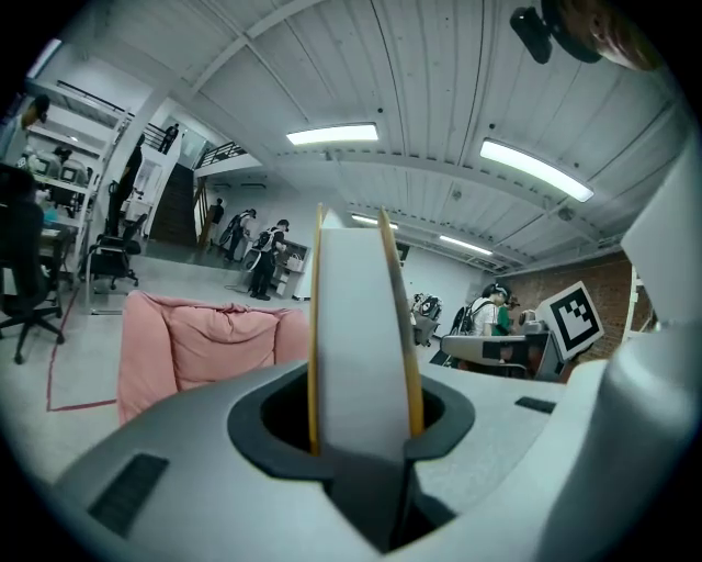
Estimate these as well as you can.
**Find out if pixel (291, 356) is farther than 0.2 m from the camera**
Yes.

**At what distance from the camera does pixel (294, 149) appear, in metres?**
2.532 m.

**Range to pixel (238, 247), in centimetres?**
383.8 cm.

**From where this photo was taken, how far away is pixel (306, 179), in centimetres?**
358.7 cm.

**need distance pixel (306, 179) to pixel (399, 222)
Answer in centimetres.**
251.5 cm.

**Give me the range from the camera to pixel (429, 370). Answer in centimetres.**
8.0 cm.

